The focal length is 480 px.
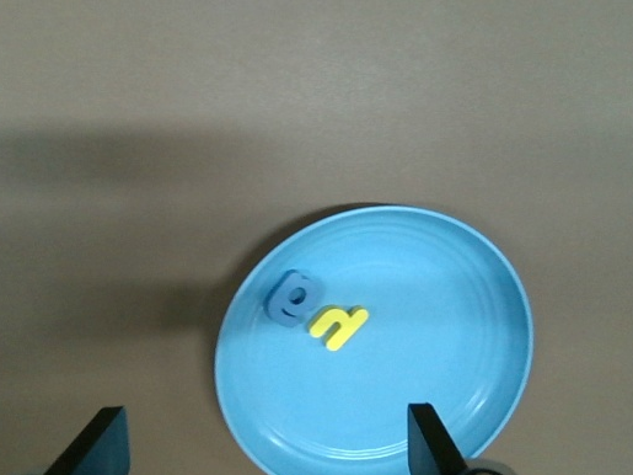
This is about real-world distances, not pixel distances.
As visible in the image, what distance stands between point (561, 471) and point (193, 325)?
29.5 cm

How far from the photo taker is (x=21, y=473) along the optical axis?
294mm

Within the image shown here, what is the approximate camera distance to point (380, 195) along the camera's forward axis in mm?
290

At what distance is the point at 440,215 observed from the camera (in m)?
0.273

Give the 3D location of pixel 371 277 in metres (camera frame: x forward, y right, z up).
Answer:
(0.297, 0.034, -0.025)

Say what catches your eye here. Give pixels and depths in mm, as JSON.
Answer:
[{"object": "blue plate", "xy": [445, 348], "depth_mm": 315}]

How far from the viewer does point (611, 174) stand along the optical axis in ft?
1.017

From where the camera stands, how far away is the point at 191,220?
0.275 metres

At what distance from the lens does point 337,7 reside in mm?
261

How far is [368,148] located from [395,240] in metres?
0.058

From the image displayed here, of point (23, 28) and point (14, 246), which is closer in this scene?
point (23, 28)

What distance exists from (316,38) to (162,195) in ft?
0.403

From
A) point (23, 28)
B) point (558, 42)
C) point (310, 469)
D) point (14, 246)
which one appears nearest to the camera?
point (23, 28)

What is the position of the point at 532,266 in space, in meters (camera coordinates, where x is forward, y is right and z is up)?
(0.317, 0.142, -0.019)

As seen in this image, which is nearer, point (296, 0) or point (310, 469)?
point (296, 0)

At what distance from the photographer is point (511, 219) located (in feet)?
1.006

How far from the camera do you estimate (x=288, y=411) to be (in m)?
0.305

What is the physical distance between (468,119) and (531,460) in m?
0.254
